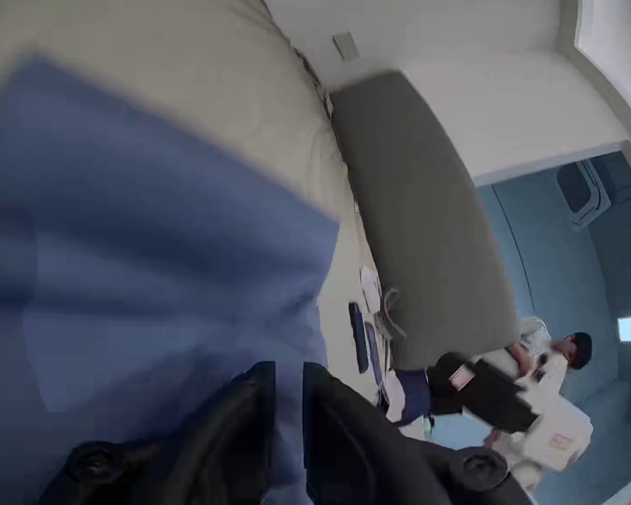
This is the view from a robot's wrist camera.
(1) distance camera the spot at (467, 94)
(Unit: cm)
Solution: 104.7 centimeters
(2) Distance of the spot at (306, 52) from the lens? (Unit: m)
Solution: 1.065 meters
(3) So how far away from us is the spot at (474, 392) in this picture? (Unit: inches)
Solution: 7.6 inches
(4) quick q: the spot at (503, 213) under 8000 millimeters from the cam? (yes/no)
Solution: Yes
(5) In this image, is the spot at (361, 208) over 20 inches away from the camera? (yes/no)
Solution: Yes
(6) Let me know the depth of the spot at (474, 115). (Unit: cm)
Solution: 100.0 centimeters
